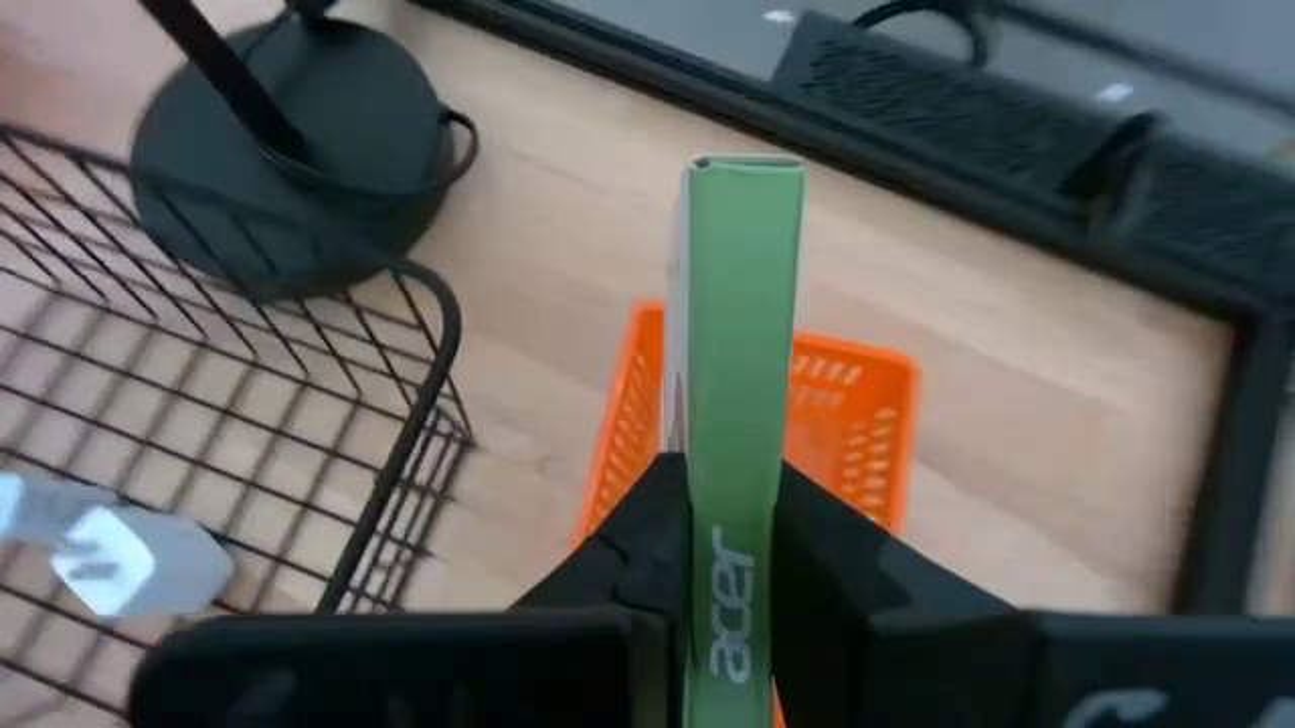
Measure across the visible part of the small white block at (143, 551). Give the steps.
Actual size ≈ 4.0 cm
Edge pixels: (143, 510), (143, 615)
Size in pixels = 615 - 510 = 105 px
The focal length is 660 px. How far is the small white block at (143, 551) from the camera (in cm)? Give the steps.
Depth = focal length · actual size / size in pixels = 660 · 4.0 / 105 = 25.1 cm
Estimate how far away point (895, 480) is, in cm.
24.0
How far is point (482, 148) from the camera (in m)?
0.351
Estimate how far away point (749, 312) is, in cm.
7.7
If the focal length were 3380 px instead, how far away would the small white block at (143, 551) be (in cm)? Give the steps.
Depth = focal length · actual size / size in pixels = 3380 · 4.0 / 105 = 128.8 cm
